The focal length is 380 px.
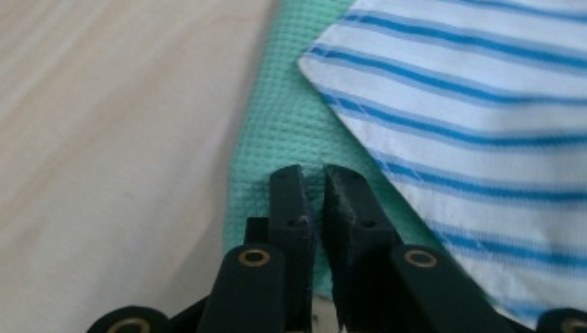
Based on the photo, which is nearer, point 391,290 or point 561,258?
point 391,290

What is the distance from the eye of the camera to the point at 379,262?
0.074 metres

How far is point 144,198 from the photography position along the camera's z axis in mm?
117

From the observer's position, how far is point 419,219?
10.0 cm

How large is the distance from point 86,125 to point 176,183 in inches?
1.43

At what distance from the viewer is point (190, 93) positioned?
0.129 m

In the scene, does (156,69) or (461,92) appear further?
(156,69)

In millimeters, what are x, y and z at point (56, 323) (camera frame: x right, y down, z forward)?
(-68, 45, 105)

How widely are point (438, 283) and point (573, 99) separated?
83 millimetres

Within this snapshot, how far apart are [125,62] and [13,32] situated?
0.043 metres

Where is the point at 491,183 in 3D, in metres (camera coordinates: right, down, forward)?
(0.052, 0.004, 0.102)

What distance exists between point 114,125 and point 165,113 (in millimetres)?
17

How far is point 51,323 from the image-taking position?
0.105 metres

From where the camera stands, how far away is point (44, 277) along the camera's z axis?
0.108 meters

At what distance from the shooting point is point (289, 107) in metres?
0.103

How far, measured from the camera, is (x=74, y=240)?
0.112 metres

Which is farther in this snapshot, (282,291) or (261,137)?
(261,137)

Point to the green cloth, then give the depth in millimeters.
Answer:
(281,121), 101 millimeters
